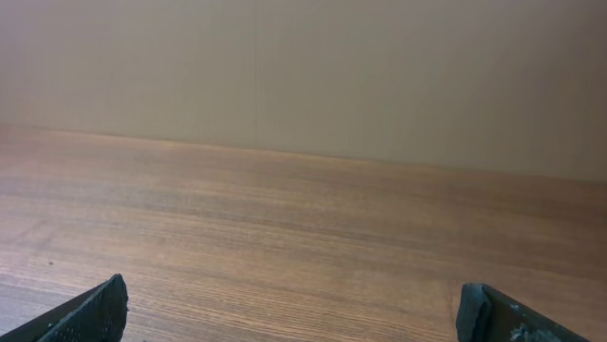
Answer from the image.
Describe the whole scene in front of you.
I see a bare brown wooden surface with visible grain, stretching back to a plain beige upright surface like a wall. The tips of my two dark gripper fingers show at the bottom left and bottom right corners. Nothing is held between them.
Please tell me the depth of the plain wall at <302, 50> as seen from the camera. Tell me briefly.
Roughly 57.0 cm.
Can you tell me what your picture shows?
It shows an empty brown wooden surface in front of a plain beige backdrop, with two dark gripper fingertips in the lower corners.
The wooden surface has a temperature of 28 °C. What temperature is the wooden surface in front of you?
28 °C
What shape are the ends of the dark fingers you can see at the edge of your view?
Tapered, with blunt tips
